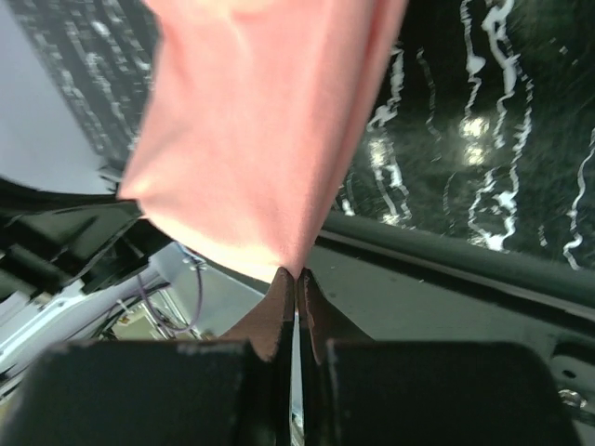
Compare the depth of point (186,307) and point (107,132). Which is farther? For point (186,307) versus point (107,132), the deeper object is point (186,307).
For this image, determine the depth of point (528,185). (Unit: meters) Along the camera's viewing axis, point (528,185) is 0.174 meters out.
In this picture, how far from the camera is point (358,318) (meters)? The camera is separated from point (358,318) by 0.347 meters.
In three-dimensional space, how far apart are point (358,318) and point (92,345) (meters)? The vector from point (358,318) to point (92,345) has a length of 0.331 meters.
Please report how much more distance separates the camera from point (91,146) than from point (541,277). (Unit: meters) From the camera, point (91,146) is more distant than point (541,277) by 0.496 meters.
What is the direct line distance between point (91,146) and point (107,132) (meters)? The direct distance between point (91,146) and point (107,132) works out to 0.149 meters.
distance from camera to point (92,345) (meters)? Point (92,345) lies at roughly 0.034 meters from the camera.
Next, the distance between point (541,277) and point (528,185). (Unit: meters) The real-world distance between point (541,277) and point (528,185) is approximately 0.057 meters.
